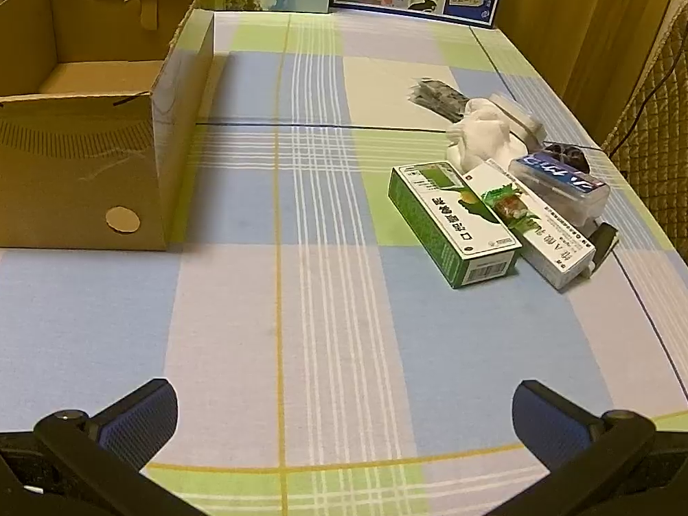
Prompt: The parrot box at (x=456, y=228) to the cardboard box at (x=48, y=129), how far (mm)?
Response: Estimated: 289 millimeters.

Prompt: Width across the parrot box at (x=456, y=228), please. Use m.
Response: Probably around 0.060 meters.

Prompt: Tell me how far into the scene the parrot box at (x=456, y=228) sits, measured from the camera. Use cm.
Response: Looks like 37.2 centimeters.

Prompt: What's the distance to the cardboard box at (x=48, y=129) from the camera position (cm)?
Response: 27.1 centimeters from the camera.

